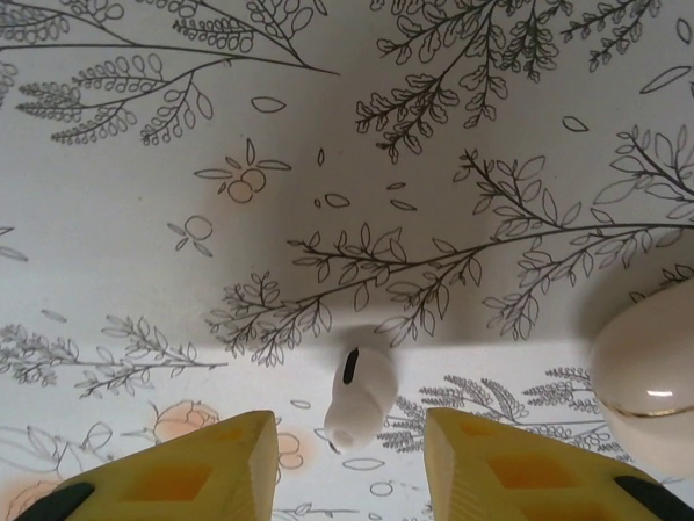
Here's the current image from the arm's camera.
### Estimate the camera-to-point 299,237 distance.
It's roughly 10.0 cm from the lens.

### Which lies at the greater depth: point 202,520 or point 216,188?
Point 216,188, I'd say.

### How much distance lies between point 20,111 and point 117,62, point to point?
The distance is about 2.3 cm.

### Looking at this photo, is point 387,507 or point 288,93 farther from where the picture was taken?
It's point 387,507.

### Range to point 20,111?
Point 20,111 sits about 8.9 cm away.

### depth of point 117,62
Maybe 8.5 cm.

